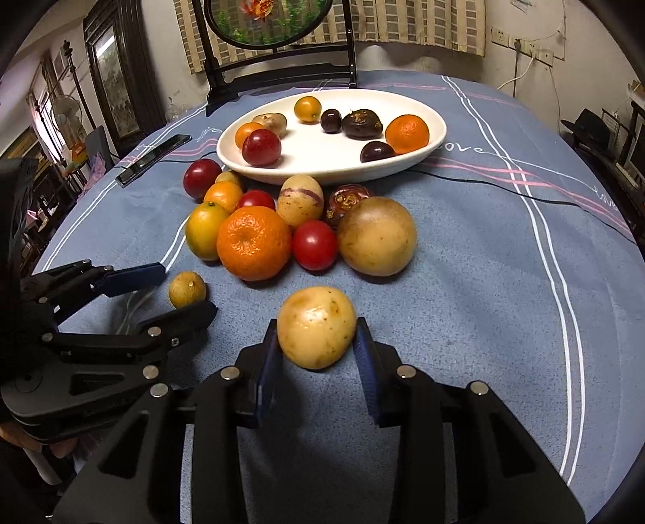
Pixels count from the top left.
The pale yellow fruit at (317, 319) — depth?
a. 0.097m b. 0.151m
a. 0.097m
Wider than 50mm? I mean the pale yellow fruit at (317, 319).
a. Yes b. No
b. No
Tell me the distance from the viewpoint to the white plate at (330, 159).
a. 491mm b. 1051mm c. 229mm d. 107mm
c. 229mm
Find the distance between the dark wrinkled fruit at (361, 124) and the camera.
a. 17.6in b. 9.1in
b. 9.1in
